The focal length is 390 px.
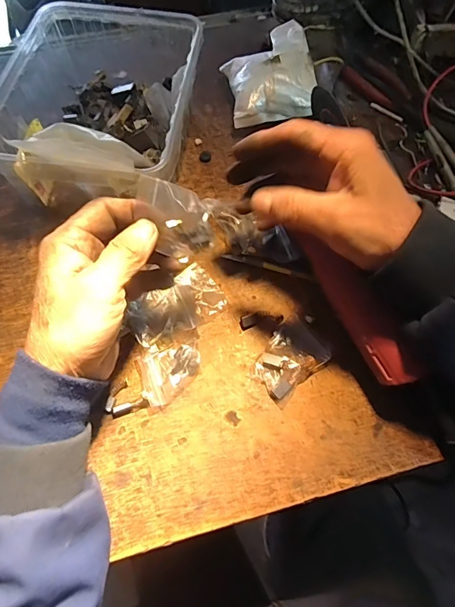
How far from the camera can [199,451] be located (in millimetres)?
315

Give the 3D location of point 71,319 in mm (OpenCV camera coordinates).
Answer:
(-92, 10, 228)

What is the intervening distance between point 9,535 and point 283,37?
1.736 feet

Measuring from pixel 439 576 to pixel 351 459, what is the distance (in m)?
0.981

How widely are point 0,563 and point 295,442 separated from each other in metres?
0.211

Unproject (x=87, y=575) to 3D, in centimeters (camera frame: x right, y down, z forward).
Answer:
(-8.7, 16.9, 24.2)

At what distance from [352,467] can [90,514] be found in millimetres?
199

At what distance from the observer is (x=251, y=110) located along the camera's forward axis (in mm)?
435

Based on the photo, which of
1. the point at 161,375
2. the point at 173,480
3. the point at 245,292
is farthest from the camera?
the point at 245,292

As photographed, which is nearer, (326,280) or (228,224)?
(326,280)

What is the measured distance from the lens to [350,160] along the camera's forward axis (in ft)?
0.801

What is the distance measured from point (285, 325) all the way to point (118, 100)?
33.5 cm

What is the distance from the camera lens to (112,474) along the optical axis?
1.003ft

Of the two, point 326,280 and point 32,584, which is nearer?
point 32,584

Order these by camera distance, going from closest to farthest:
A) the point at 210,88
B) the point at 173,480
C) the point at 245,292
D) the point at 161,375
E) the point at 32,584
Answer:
the point at 32,584 < the point at 173,480 < the point at 161,375 < the point at 245,292 < the point at 210,88

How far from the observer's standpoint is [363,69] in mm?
495

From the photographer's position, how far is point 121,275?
24.1 centimetres

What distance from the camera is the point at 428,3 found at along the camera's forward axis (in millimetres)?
509

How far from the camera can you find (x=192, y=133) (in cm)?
45.6

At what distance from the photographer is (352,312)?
31.7 cm

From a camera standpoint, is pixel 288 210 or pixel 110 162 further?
pixel 110 162

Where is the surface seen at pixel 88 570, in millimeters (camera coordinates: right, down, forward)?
(-87, 167, 243)

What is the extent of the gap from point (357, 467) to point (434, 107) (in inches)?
16.22
